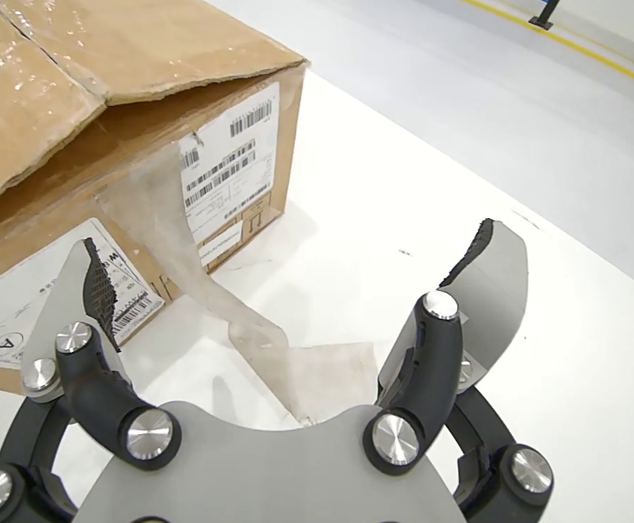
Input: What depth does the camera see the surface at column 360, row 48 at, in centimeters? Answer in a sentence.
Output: Seen from the camera, the surface at column 360, row 48 lies at a depth of 161.2 cm.
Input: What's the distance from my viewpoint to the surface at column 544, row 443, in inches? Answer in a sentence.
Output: The surface at column 544, row 443 is at a depth of 11.0 in.
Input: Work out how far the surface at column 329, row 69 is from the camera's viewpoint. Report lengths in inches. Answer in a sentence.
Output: In camera coordinates, the surface at column 329, row 69 has a depth of 59.0 in.
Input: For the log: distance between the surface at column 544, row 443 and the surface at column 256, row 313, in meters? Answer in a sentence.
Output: The segment joining the surface at column 544, row 443 and the surface at column 256, row 313 has a length of 0.241 m.
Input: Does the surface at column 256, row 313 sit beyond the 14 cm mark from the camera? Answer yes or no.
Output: yes
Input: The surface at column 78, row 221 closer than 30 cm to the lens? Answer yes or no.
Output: yes
